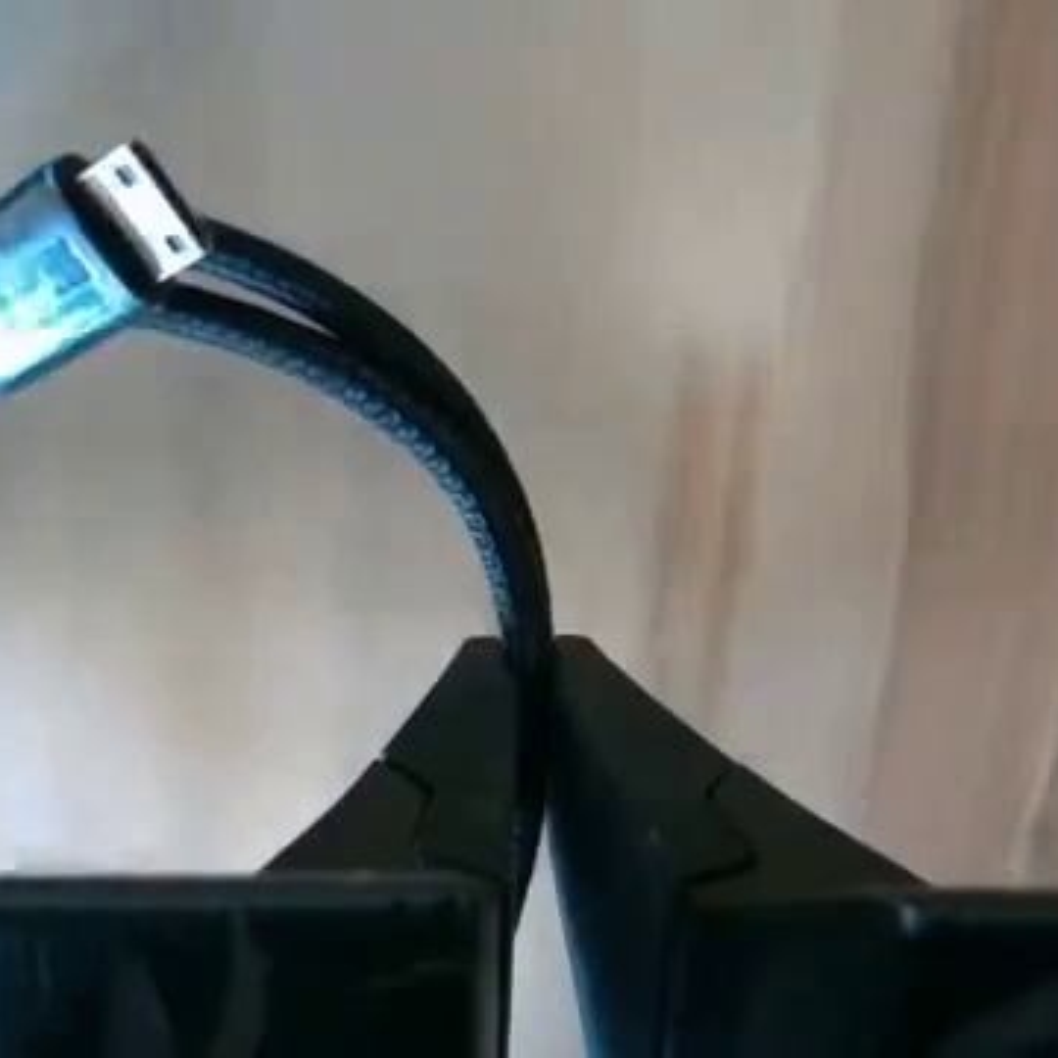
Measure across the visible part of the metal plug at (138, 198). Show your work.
Actual size ≈ 1.1 cm
Endpoints: (105, 156), (193, 267)
Apparent size = √((193 - 105)² + (267 - 156)²) = 142 px
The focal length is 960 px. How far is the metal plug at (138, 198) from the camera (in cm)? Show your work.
Distance = focal length × actual size / apparent size = 960 × 1.1 / 142 = 7.4 cm
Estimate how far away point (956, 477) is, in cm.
12.1
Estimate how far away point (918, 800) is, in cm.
13.4
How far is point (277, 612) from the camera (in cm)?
13.1
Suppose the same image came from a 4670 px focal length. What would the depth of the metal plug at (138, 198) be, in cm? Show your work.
Distance = focal length × actual size / apparent size = 4670 × 1.1 / 142 = 36.2 cm
